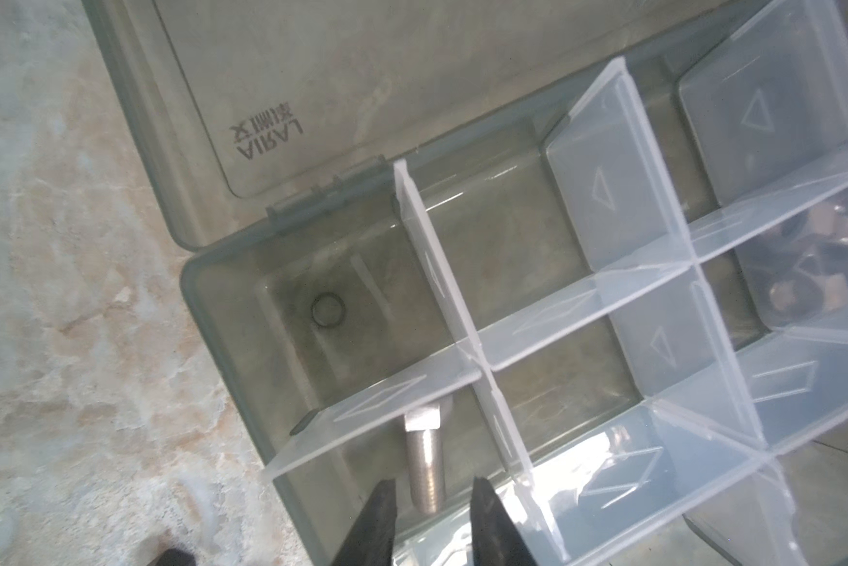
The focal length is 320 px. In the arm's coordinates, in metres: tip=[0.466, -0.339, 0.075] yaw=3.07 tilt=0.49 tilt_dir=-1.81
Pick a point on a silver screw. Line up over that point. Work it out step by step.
Silver screw: at (423, 460)
Spot straight below the gripper: (422, 434)
Gap right in the image ≈ 0.001 m
Gap up in the image ≈ -0.011 m
Image right, in the arm's axes = (cos(yaw), sin(yaw)) = (cos(3.07), sin(3.07)) = (-0.997, 0.072)
Image up, in the arm's axes = (-sin(yaw), cos(yaw)) = (-0.072, -0.997)
Move = gap right × image right + gap up × image up = 0.001 × (-0.997, 0.072) + (-0.011) × (-0.072, -0.997) = (0.000, 0.011) m
Target = tip + move = (0.466, -0.339) + (0.000, 0.011) = (0.466, -0.328) m
Length of the move = √(0.000² + 0.011²) = 0.011 m
Lined up to begin with (within 0.02 m)? 0.011 < 0.02, so yes
